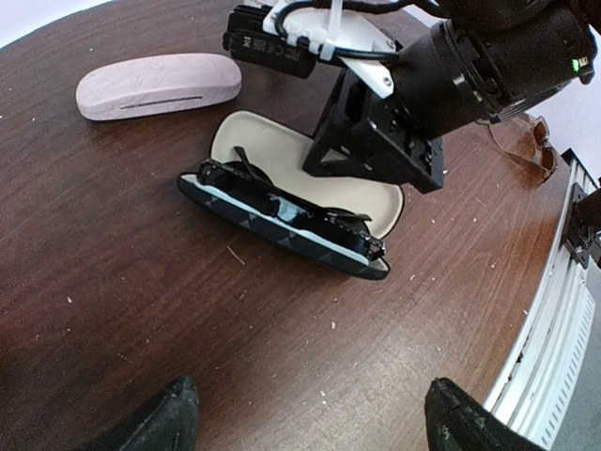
### The spot at [437, 211] closer than 20 cm to the lens?
A) Yes B) No
B

### i need the depth for the spot at [465, 60]
A) 7.0 cm B) 12.1 cm C) 2.3 cm D) 4.0 cm
B

### Report the depth value at the spot at [471, 339].
A) 48.9 cm B) 25.4 cm
B

### The spot at [311, 299] is how far from the camera?
A) 45.5 cm B) 23.1 cm
B

### Roughly how much farther back than the spot at [258, 102] is the spot at [574, 136]?
A) 38.8 cm B) 19.1 cm
B

